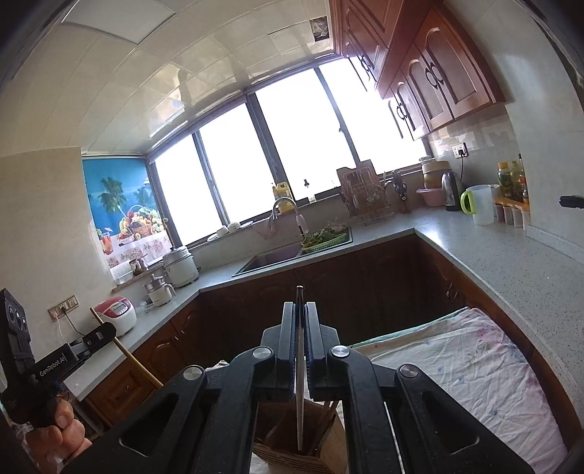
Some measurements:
The camera is separated from pixel (420, 80) by 0.74 metres.
From where the picture was taken, pixel (118, 189) is about 1.59 metres away.
In camera coordinates, pixel (157, 234) has a depth of 2.01 metres.
In camera coordinates, pixel (294, 125) has a depth of 1.76 metres.
In camera coordinates, pixel (412, 259) has a depth of 1.12 metres.
